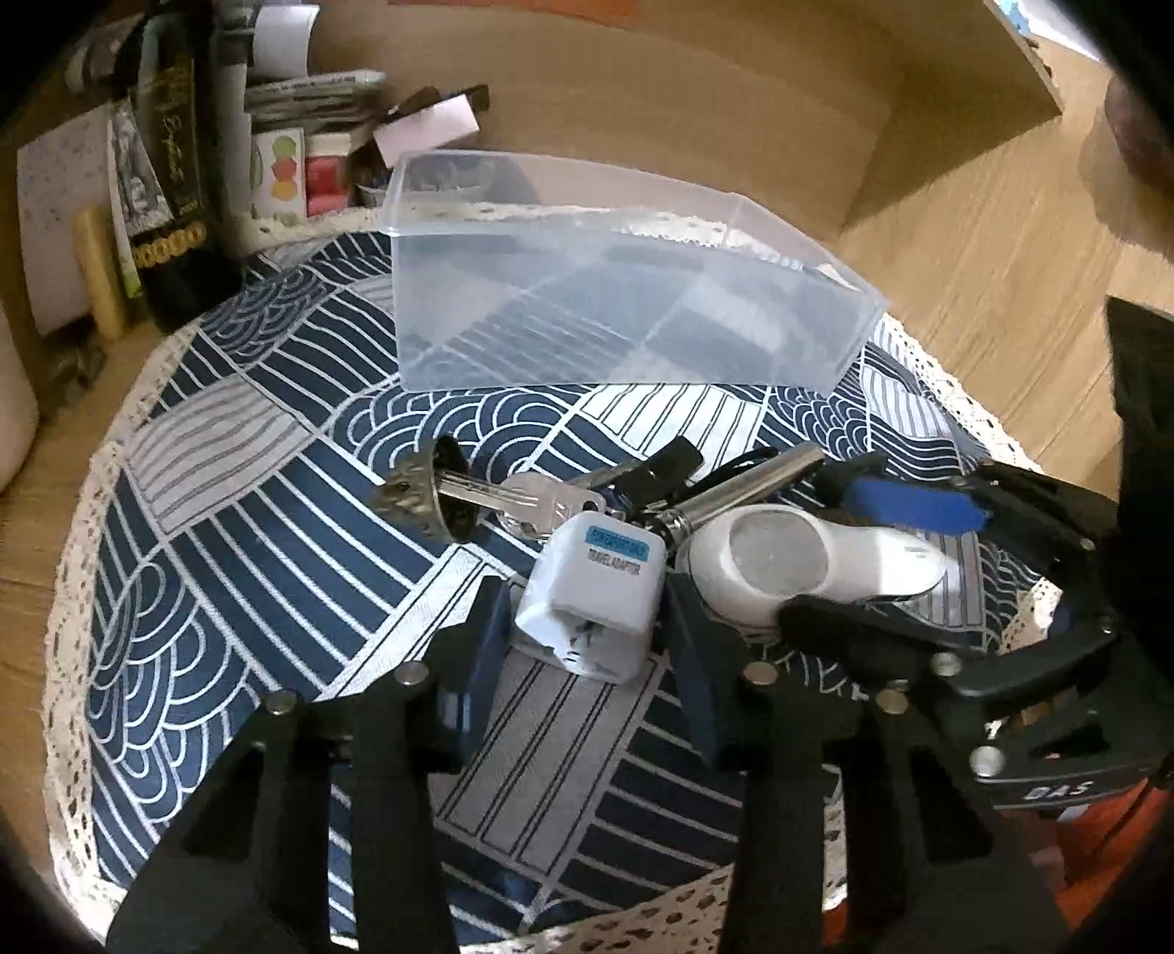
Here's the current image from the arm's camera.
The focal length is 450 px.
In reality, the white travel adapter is 32 mm wide.
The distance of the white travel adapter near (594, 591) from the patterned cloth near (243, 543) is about 114 mm.
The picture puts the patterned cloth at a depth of 114 mm.
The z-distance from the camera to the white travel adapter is 100 mm.
